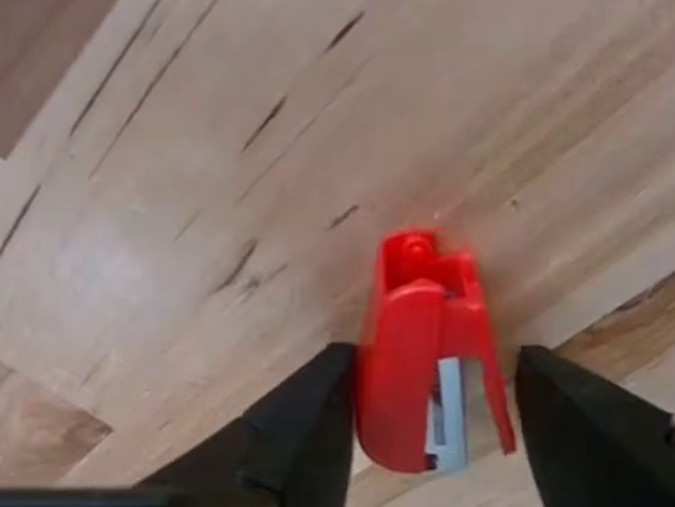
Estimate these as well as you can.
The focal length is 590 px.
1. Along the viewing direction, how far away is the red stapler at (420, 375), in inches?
The camera is 3.4in from the red stapler at (420, 375).
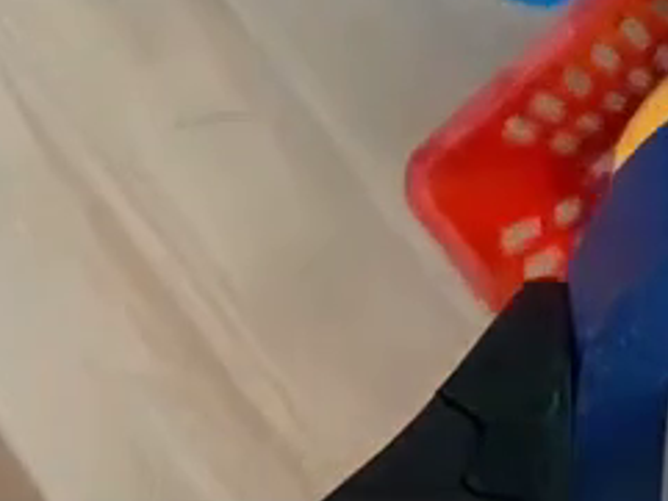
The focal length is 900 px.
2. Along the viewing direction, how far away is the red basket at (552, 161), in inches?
The camera is 7.1in from the red basket at (552, 161).
